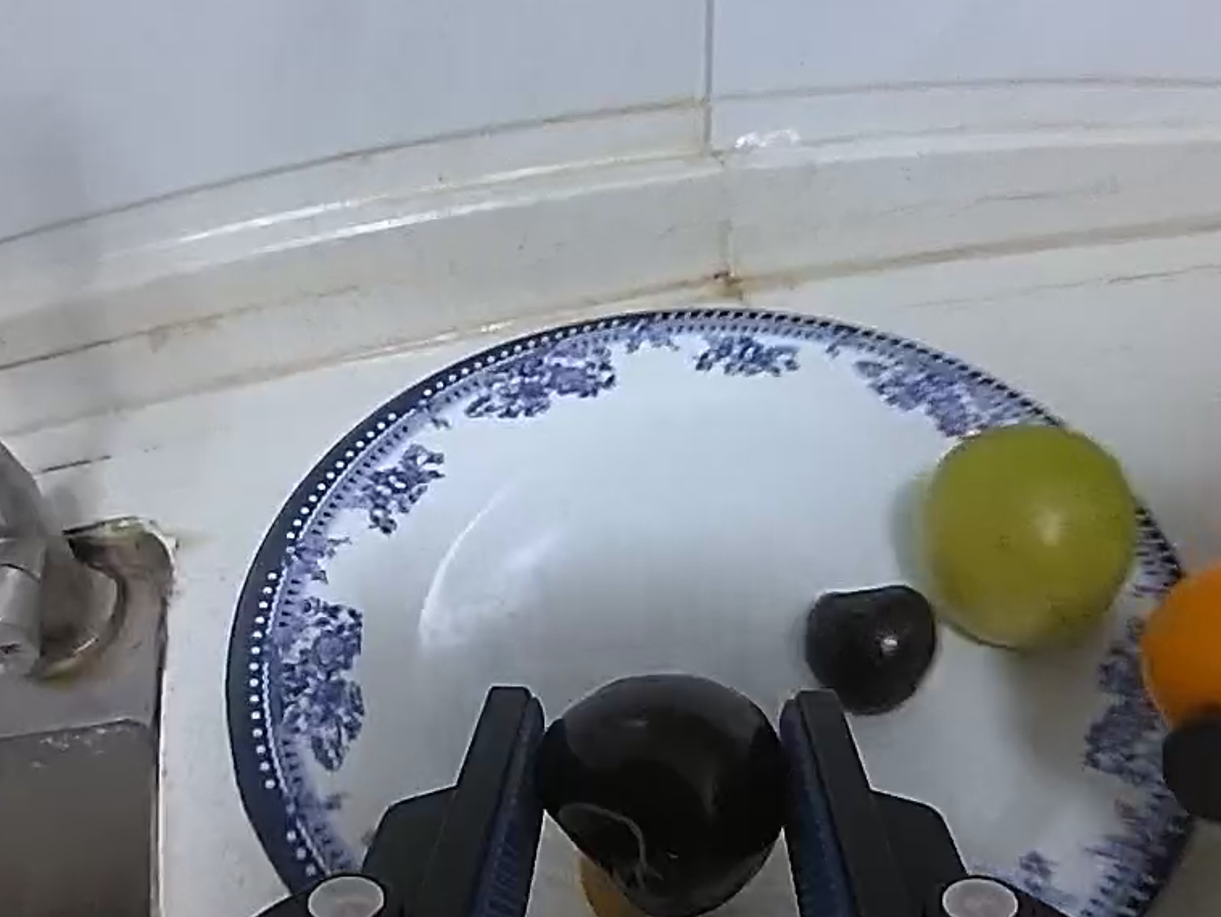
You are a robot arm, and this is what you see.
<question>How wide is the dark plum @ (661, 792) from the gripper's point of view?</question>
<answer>1.1 inches</answer>
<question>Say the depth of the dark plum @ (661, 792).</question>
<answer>4.2 inches</answer>
